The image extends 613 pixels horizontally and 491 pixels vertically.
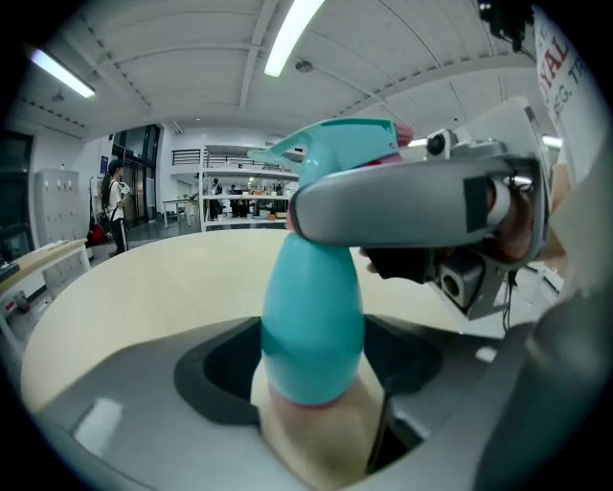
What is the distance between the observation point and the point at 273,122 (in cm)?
262.0
